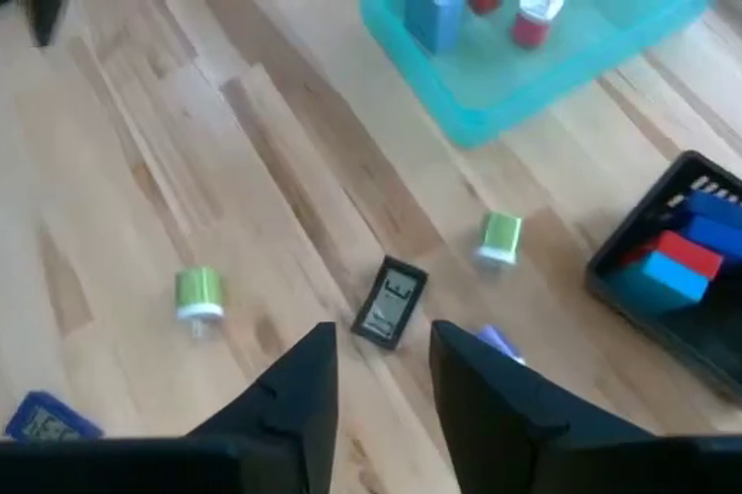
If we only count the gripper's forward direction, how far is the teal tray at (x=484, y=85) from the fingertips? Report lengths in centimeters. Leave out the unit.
32.0
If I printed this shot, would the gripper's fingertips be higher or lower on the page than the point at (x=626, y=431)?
higher
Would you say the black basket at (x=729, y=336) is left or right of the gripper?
right
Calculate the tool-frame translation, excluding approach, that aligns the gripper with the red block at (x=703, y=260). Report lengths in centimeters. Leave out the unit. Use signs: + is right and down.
(19.9, 4.1)
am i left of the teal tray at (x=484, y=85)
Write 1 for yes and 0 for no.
1
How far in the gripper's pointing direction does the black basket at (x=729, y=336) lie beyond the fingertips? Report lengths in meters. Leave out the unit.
0.181
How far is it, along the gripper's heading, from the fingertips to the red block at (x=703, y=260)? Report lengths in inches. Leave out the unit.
6.3
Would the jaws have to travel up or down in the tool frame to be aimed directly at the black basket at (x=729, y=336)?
down
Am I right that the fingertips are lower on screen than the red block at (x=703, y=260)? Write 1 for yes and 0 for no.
1
